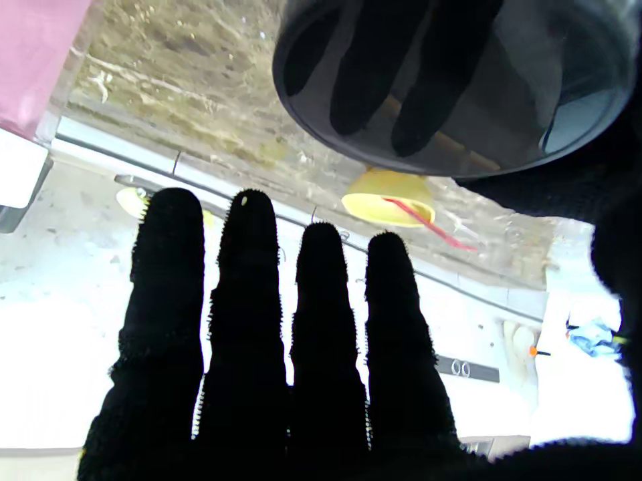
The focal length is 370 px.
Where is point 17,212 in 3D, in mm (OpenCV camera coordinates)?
(-328, -30, 397)

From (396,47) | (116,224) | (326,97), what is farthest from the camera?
(116,224)

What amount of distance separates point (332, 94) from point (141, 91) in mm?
286

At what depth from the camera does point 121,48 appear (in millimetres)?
266

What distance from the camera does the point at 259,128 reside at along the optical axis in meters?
0.35

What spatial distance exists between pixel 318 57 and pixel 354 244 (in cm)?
57.2

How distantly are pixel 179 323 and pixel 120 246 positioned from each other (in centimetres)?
42.6

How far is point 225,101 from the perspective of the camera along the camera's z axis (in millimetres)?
310

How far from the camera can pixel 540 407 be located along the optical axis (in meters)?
0.93

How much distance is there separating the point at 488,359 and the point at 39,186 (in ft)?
2.88

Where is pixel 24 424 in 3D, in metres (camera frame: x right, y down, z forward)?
(-0.288, 0.179, 0.355)

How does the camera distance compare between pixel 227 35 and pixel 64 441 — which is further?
pixel 64 441

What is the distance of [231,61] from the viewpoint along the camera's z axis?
0.25 metres

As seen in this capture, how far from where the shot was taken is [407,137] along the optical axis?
0.12 meters

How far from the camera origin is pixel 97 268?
1.397 feet

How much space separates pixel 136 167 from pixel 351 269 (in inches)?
14.55

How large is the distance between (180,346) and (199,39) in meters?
0.23

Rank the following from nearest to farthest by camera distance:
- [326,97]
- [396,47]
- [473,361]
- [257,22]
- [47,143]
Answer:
1. [396,47]
2. [326,97]
3. [47,143]
4. [257,22]
5. [473,361]

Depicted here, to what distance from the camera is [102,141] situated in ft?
1.49

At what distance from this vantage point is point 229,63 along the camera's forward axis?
9.99 inches

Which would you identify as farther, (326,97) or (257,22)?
(257,22)

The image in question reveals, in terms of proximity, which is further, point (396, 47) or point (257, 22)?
point (257, 22)

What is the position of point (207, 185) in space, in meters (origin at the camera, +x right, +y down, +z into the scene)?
(-0.164, -0.080, 0.532)
